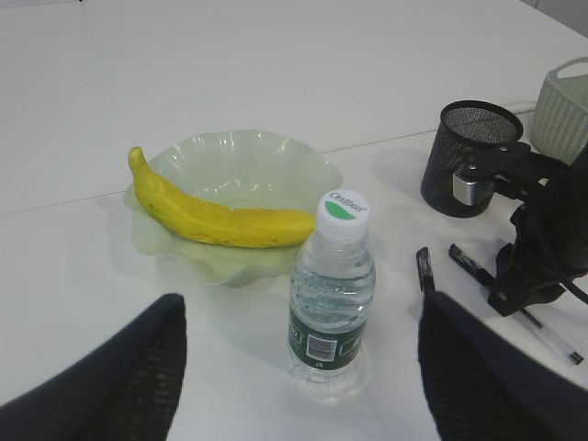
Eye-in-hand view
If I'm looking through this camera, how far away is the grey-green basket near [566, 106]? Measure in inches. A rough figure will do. Close to 22 inches.
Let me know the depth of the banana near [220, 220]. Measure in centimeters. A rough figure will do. Roughly 46 centimeters.
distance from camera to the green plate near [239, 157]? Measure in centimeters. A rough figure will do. Around 53 centimeters.
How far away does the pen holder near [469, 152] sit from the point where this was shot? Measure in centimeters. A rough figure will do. 46 centimeters.
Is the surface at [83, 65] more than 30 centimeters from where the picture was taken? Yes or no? yes
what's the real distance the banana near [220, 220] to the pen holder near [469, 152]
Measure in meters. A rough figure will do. About 0.26 meters.
